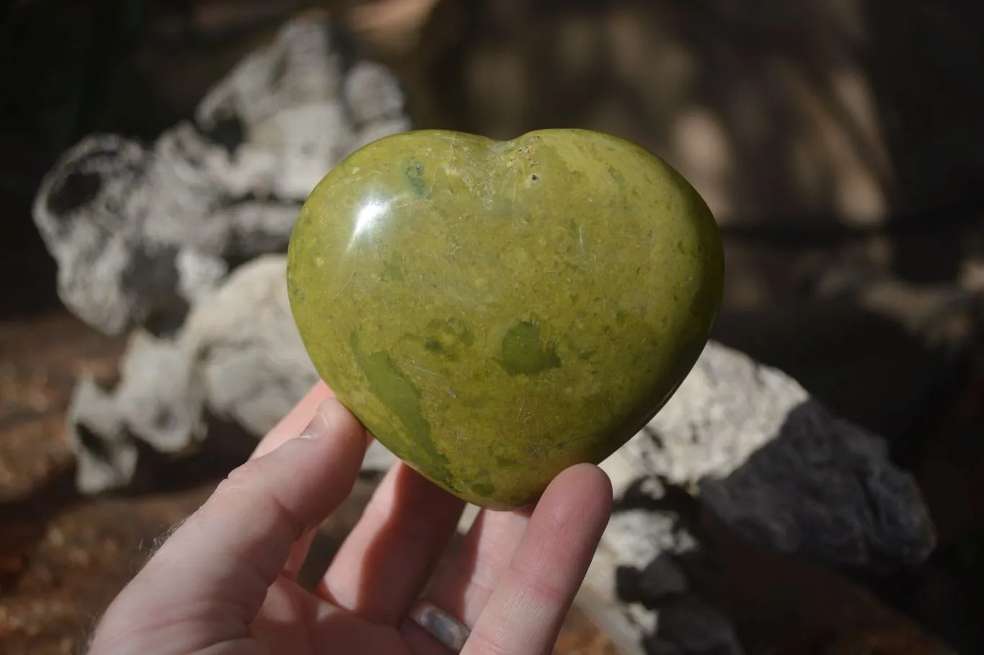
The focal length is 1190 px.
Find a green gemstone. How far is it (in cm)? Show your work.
Location: (503, 299)
Opposite edges: (290, 304), (721, 290)
Apparent size = √((721 - 290)² + (304 - 290)²) = 431 px
Physical size ≈ 9.8 cm
Distance = focal length × physical size / apparent size = 1190 × 9.8 / 431 = 27.1 cm
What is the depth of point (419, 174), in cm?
27.1
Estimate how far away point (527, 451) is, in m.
0.28
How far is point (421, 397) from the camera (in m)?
0.27
